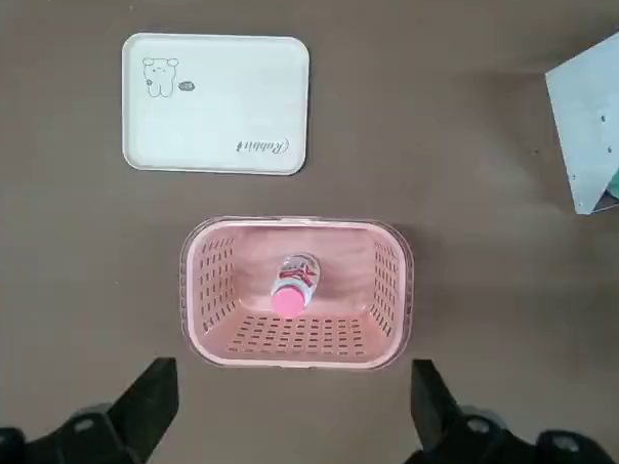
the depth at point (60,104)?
Approximately 67.9 centimeters.

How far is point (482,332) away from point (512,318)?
They're about 5.8 centimeters apart.

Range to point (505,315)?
67.1 centimeters.

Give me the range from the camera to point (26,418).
72.7 centimeters from the camera.

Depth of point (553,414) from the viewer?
I'd estimate 68.0 centimeters.

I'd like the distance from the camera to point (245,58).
I'd say 65.3 centimeters.

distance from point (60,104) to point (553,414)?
My estimate is 100.5 centimeters.

